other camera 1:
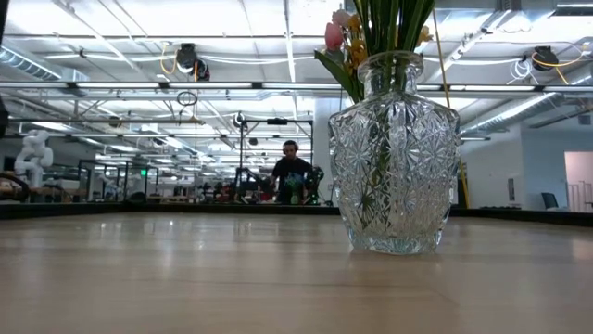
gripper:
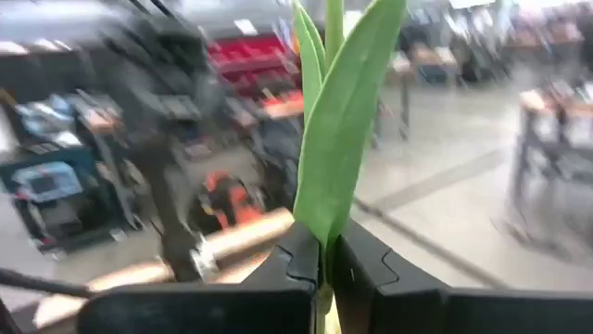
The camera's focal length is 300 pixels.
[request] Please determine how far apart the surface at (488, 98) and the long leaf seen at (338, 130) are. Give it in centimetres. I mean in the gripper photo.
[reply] about 666 centimetres
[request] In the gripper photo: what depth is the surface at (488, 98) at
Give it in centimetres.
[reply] about 555 centimetres
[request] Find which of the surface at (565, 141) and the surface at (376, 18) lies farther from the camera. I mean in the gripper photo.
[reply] the surface at (565, 141)
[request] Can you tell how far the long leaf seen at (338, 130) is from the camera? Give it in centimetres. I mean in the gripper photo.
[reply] about 8 centimetres
